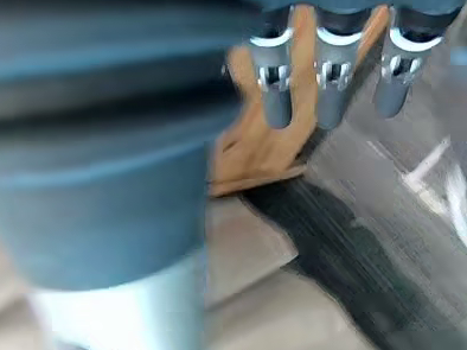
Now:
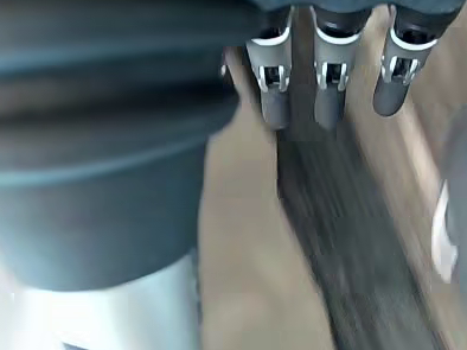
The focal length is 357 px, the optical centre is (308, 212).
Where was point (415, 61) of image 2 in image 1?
on the gripper
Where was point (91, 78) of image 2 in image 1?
on the gripper
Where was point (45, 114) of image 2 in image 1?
on the gripper
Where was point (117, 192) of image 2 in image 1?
on the gripper
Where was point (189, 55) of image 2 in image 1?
on the gripper
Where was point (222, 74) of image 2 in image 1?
on the gripper
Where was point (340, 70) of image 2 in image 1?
on the gripper
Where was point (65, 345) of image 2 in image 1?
on the gripper
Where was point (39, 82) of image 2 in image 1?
on the gripper
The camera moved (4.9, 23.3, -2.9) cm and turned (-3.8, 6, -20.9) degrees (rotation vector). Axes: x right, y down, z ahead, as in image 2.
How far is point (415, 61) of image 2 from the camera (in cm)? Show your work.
Match in image 1: it moves with the camera, so can't triangulate
Depth by eye ~ 13.2 cm
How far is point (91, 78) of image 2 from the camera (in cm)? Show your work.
Match in image 1: it moves with the camera, so can't triangulate
Depth by eye ~ 4.4 cm
